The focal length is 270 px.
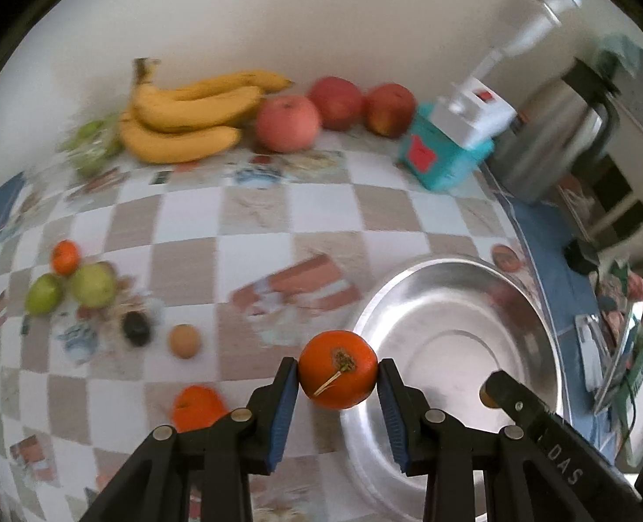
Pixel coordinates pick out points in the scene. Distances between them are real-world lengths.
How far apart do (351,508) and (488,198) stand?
0.395m

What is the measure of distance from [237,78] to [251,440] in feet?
1.153

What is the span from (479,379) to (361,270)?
15.1cm

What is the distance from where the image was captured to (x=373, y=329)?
0.198m

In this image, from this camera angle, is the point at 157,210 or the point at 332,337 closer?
the point at 332,337

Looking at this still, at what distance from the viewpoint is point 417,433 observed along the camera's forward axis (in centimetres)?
6.7

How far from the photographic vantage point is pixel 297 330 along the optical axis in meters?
0.203

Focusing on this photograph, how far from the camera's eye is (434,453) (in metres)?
0.058

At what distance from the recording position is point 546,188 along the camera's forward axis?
12.60 inches

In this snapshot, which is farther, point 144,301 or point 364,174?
point 364,174

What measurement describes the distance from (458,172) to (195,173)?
298 mm

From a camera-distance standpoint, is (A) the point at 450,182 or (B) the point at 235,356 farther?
(A) the point at 450,182

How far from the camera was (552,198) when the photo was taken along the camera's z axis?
38.1 centimetres

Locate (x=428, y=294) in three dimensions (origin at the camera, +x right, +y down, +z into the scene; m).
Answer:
(0.097, 0.029, 0.230)

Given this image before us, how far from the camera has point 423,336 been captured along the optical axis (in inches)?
8.38

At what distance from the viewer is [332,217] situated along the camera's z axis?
258 mm

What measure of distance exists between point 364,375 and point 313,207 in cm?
18.7

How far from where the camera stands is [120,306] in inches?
7.52

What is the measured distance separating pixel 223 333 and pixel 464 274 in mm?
216

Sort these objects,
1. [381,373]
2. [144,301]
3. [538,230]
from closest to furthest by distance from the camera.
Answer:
[381,373]
[144,301]
[538,230]

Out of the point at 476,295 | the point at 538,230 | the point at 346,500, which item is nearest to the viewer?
the point at 346,500

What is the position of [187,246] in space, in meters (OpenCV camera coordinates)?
(-0.122, -0.016, 0.224)

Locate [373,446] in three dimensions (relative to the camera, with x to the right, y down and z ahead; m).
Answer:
(0.038, 0.138, 0.165)
